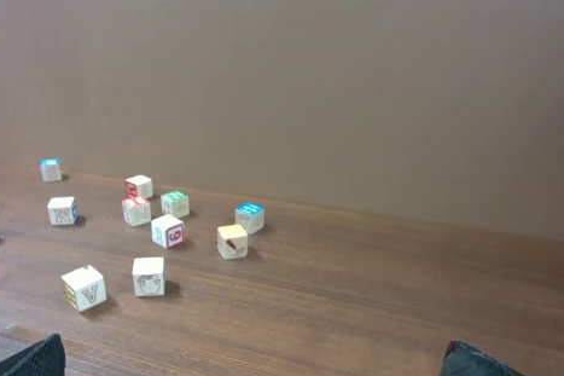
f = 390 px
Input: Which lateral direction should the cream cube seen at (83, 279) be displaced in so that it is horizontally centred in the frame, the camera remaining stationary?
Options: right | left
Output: right
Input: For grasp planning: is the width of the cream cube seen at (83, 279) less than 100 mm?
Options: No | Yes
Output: Yes
